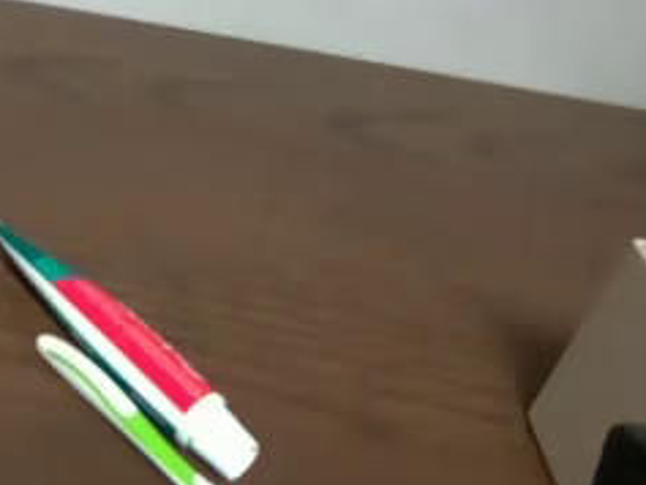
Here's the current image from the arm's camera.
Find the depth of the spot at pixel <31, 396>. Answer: 311 millimeters
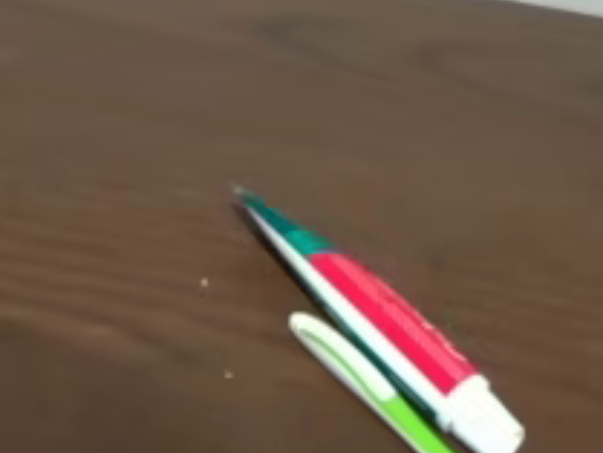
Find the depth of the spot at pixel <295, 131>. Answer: 452 millimeters
